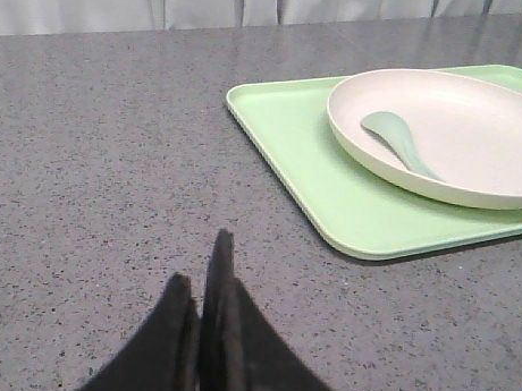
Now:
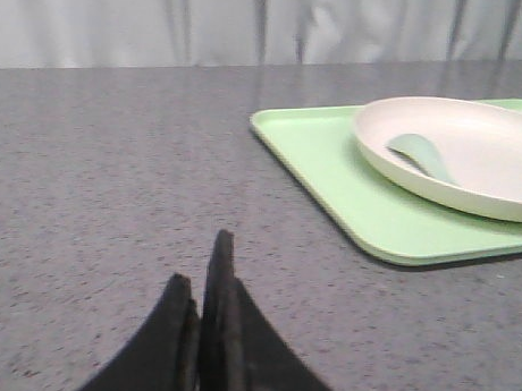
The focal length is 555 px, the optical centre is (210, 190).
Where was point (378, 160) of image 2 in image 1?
[349, 145]
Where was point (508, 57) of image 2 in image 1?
[493, 11]
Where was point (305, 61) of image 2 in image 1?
[285, 21]
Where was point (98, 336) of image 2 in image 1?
[62, 353]
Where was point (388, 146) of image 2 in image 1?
[361, 125]
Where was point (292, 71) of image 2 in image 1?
[270, 34]
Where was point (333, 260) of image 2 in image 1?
[298, 256]
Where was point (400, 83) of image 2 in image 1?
[380, 45]
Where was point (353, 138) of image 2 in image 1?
[326, 118]
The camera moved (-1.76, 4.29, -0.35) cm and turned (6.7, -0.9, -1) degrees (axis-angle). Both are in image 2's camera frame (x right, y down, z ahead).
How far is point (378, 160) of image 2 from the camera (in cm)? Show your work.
In image 1: (349, 145)
Lens distortion: small
Corrected for the turn = (349, 145) rotated by (-6.7, 0.9, 1) degrees = (358, 212)
Shift in y = 212 - 160 = 52 px
Pixels from centre = 212 - 190 = 22 px
Depth = (focal length * move down - pixels from centre * move ahead) / shift = (555 * 4.29 - 22 * (-0.35)) / 52 = (2380.95 - (-7.7)) / 52 = 2388.65 / 52 = 45.9 cm
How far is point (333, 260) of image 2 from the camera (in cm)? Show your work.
In image 1: (298, 256)
Lens distortion: small
Corrected for the turn = (298, 256) rotated by (-6.7, 0.9, 1) degrees = (307, 325)
Shift in y = 325 - 260 = 65 px
Pixels from centre = 325 - 190 = 135 px
Depth = (focal length * move down - pixels from centre * move ahead) / shift = (555 * 4.29 - 135 * (-0.35)) / 65 = (2380.95 - (-47.25)) / 65 = 2428.2 / 65 = 37.4 cm
